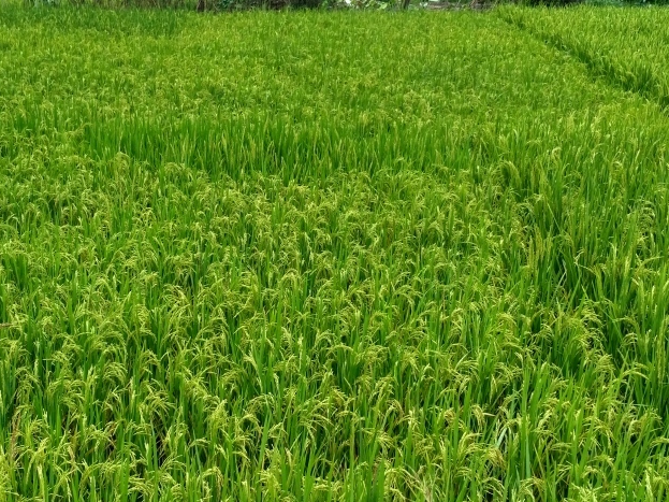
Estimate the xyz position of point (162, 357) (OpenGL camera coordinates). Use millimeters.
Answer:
(-551, -340, -2462)

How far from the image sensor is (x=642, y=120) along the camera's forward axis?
5537 millimetres

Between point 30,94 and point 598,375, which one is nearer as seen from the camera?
point 598,375

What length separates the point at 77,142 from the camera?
187 inches

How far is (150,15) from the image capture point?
33.3 feet

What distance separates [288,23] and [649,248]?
7.58 meters

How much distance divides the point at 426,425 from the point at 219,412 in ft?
2.04

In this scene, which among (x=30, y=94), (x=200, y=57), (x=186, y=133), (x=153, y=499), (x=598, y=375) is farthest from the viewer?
(x=200, y=57)

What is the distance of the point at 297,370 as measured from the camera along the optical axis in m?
2.35

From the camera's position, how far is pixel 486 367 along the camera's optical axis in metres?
2.44

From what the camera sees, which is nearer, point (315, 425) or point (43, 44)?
point (315, 425)

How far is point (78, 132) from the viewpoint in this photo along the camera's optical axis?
15.8ft

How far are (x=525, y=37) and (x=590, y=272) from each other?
709cm

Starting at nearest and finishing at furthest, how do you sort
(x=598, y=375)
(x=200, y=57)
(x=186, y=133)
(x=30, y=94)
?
(x=598, y=375) → (x=186, y=133) → (x=30, y=94) → (x=200, y=57)

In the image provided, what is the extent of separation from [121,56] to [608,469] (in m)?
6.44

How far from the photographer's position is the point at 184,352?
235 cm

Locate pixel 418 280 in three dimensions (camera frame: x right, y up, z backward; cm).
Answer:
(31, -11, -299)

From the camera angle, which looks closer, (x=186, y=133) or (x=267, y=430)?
(x=267, y=430)

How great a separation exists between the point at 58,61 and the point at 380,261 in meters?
4.95

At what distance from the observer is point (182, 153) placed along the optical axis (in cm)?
451

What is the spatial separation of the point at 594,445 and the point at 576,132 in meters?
3.31

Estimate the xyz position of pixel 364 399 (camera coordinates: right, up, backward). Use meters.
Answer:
(0.08, -0.43, -2.28)

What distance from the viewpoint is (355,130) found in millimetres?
5141
